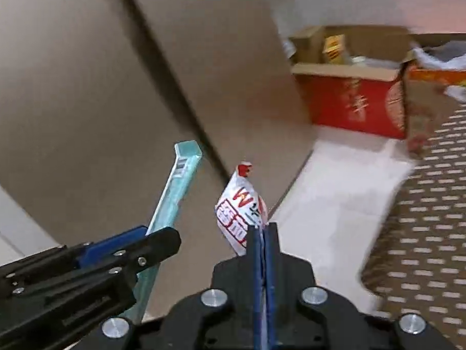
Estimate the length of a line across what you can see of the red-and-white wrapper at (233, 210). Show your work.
True size: about 2.2 cm
Edge pixels: (216, 217), (263, 200)
Size in the image = sqrt((263 - 216)^2 + (217 - 200)^2) = 50 px
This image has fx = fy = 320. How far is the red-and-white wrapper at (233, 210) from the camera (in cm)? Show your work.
Distance from the camera = focal length * true size / size in the image = 320 * 2.2 / 50 = 14.1 cm
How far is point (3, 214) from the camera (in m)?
1.014
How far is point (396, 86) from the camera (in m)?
1.039
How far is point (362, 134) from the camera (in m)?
1.308
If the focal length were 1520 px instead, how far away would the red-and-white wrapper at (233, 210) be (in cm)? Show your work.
Distance from the camera = focal length * true size / size in the image = 1520 * 2.2 / 50 = 66.9 cm
